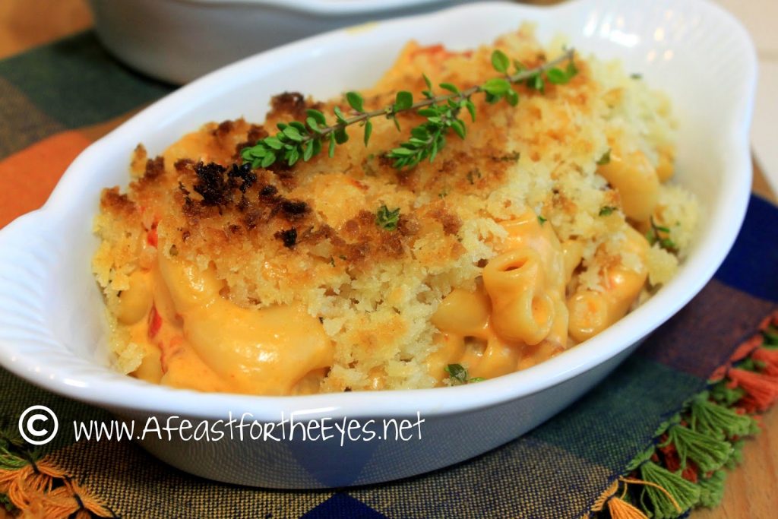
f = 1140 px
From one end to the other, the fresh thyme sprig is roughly 0.09 metres.
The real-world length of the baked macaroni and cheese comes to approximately 0.14 metres.
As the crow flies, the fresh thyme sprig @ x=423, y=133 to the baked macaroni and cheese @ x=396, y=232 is 0.03 metres.
